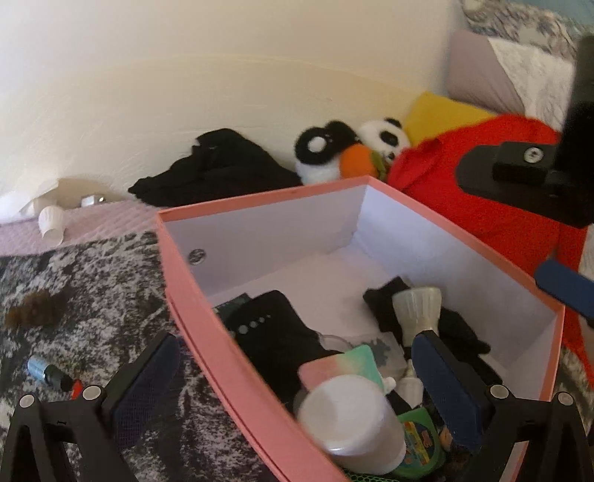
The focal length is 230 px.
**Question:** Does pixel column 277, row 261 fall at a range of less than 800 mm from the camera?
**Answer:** Yes.

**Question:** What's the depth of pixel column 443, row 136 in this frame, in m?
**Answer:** 0.400

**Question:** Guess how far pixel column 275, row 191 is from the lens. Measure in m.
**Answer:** 0.273

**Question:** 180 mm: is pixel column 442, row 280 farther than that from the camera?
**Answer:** Yes.

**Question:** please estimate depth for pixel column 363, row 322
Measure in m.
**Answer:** 0.301

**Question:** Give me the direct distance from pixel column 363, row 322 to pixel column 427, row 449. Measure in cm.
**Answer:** 18.1

